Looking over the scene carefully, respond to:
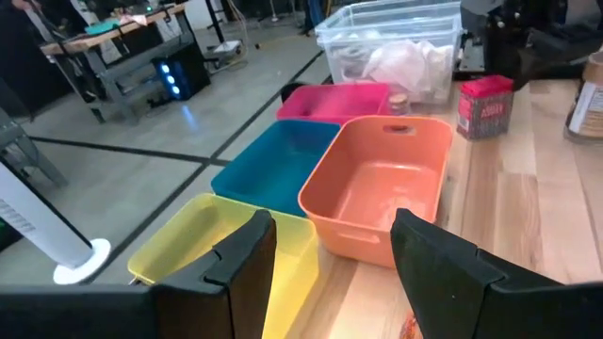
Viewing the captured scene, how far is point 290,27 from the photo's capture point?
4846 mm

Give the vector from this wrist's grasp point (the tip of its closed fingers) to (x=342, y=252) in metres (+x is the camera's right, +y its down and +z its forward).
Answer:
(0.034, 0.073, 0.240)

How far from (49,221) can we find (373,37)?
168.3 centimetres

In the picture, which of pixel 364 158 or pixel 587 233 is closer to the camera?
pixel 587 233

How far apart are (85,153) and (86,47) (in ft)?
3.16

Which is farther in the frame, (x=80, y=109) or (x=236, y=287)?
(x=80, y=109)

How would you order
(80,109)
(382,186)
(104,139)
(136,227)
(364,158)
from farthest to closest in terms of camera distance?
(80,109) > (104,139) > (136,227) > (364,158) > (382,186)

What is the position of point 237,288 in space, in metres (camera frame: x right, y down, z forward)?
(-0.014, 0.024, 0.063)

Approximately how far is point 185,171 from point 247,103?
108.2 centimetres

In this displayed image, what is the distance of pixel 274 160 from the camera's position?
0.53m

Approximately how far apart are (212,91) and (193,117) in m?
0.60

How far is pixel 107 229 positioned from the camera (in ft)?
6.12

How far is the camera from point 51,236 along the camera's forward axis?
1.46m

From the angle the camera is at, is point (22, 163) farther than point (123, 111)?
No

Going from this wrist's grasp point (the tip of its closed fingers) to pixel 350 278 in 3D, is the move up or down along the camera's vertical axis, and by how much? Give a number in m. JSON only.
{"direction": "down", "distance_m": 0.100}

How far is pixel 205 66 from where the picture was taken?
4.03m

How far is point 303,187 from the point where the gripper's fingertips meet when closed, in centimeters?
23.6

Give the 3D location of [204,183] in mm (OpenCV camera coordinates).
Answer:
(-664, 72, 2034)

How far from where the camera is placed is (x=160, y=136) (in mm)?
2815

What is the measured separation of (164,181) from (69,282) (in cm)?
82.3

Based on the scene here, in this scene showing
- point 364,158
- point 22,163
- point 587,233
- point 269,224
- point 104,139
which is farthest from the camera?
point 104,139

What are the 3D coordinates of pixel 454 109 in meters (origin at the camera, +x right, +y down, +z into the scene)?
(0.279, -0.116, 0.563)

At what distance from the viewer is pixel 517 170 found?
412 millimetres

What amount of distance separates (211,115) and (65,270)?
1.76m

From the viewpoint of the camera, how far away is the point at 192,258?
408mm

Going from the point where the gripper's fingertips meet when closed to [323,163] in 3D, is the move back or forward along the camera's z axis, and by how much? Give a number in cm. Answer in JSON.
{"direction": "forward", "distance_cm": 27.7}

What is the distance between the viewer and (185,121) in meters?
2.96
